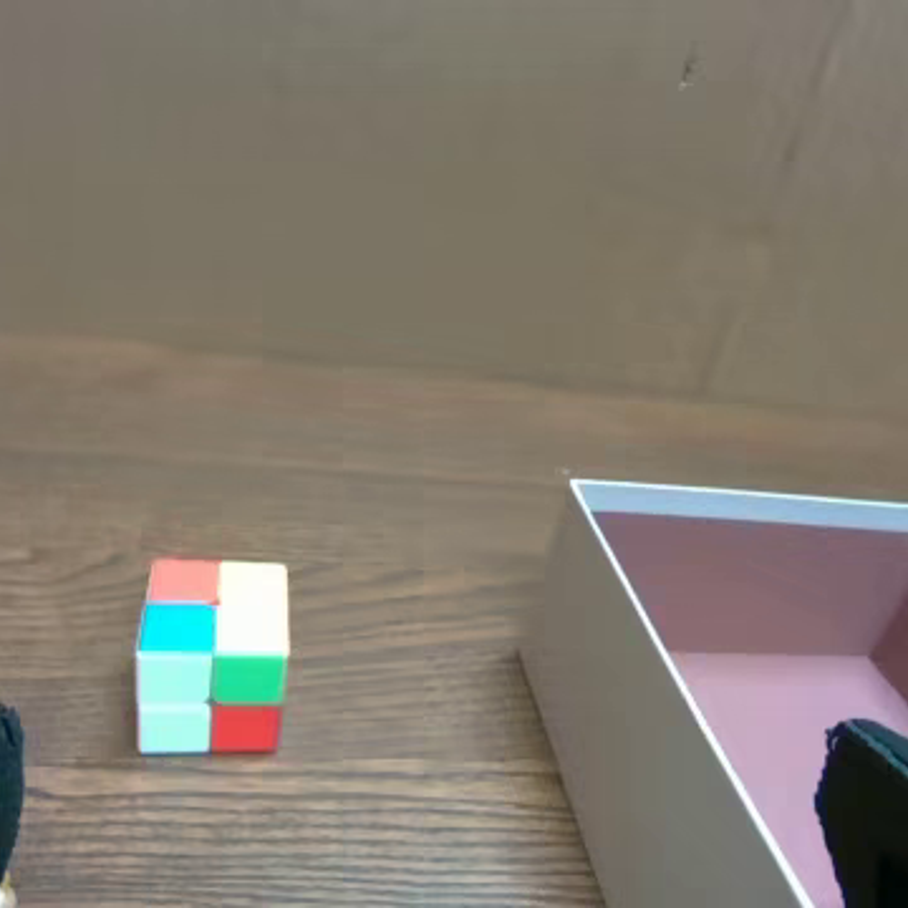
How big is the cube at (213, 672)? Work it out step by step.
Actual size ≈ 6.7 cm
Opposite edges: (213, 561), (213, 750)
Size in the image = 750 - 561 = 189 px
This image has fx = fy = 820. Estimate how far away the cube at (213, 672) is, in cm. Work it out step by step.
Distance = focal length · actual size / size in the image = 820 · 6.7 / 189 = 29.1 cm
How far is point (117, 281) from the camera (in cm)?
56.2
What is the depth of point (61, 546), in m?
0.38
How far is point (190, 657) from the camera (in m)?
0.27
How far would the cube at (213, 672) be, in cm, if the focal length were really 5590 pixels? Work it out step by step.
Distance = focal length · actual size / size in the image = 5590 · 6.7 / 189 = 198.2 cm
